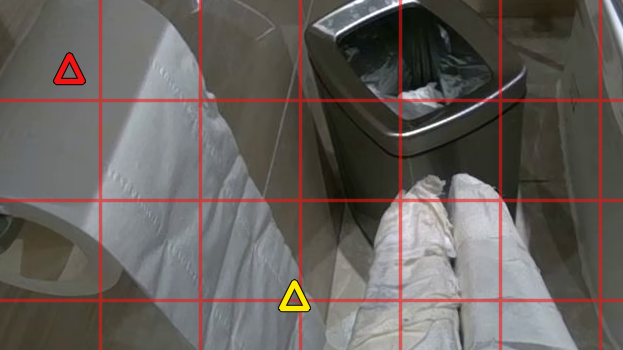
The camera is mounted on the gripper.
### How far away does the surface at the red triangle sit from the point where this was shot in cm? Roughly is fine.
Approx. 25 cm.

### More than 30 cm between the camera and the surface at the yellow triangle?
Yes.

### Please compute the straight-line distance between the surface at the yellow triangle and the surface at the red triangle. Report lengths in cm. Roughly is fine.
Approx. 22 cm.

